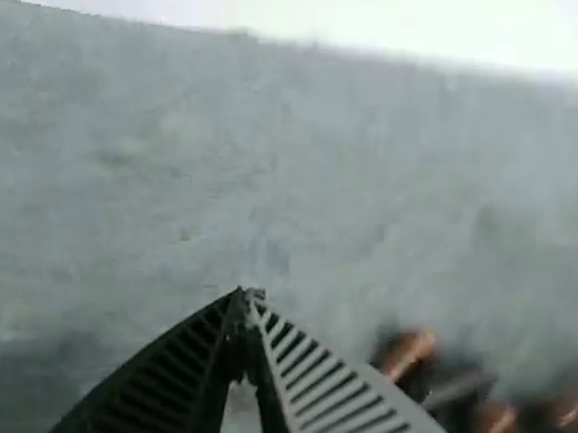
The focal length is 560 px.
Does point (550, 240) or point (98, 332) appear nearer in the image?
point (98, 332)

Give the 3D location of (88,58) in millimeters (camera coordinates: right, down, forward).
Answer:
(-132, -104, 367)

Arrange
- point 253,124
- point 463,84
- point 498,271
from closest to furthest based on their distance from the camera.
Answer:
point 498,271 → point 253,124 → point 463,84

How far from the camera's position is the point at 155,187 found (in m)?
0.288

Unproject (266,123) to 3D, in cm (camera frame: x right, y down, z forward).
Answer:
(-1.4, -5.8, 34.6)

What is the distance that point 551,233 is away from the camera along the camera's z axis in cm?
30.5

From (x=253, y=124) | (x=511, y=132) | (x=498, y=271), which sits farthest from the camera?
(x=511, y=132)

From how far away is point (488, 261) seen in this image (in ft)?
0.924

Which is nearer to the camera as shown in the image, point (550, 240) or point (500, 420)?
point (500, 420)

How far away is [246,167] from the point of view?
1.019 ft

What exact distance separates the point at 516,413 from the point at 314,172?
159mm

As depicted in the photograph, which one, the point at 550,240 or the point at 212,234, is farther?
the point at 550,240

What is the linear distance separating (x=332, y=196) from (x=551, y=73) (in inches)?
9.95

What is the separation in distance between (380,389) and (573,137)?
0.351 metres

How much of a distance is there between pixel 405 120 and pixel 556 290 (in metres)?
0.149

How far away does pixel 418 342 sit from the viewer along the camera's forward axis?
0.730ft

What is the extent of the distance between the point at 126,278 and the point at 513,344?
170 millimetres

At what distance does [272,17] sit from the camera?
1.379 feet

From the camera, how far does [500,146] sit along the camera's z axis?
365mm

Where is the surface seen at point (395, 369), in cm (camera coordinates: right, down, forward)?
(4.1, 5.9, 21.6)

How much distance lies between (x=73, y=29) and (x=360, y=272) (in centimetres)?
27.4

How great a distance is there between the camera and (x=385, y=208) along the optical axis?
0.989 ft

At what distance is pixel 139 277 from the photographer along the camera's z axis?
243mm
